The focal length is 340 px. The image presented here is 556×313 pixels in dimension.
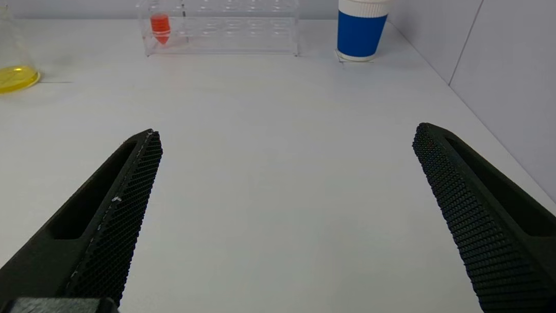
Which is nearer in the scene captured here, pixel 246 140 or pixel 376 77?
pixel 246 140

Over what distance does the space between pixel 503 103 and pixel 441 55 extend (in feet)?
0.472

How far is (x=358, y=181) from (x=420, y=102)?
175mm

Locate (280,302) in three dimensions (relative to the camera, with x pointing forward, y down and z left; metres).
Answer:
(0.217, 0.094, -0.001)

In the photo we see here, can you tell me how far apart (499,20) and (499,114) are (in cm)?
9.9

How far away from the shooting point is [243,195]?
28.9 cm

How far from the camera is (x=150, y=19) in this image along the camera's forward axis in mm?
490

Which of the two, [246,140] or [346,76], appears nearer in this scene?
[246,140]

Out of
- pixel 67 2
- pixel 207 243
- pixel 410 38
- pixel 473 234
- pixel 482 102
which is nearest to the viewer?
pixel 473 234

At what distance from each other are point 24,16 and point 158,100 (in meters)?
0.475

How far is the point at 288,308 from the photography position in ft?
0.705

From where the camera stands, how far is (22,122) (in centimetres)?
35.9

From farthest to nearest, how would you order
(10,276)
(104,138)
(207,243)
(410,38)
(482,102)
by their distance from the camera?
(410,38), (482,102), (104,138), (207,243), (10,276)

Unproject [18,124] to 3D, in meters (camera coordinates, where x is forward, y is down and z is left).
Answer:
(0.357, -0.036, 0.290)

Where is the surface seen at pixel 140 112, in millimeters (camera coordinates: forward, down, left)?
(383, -51, 161)

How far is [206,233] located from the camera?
0.840ft

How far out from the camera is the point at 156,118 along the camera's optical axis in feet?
1.224

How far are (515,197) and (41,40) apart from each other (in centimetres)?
68.2

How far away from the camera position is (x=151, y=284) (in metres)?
0.222

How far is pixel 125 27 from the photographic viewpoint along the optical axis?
0.600m

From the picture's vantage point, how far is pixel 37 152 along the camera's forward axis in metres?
0.321

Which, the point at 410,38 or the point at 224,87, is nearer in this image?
the point at 224,87

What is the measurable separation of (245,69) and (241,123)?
13.8 cm
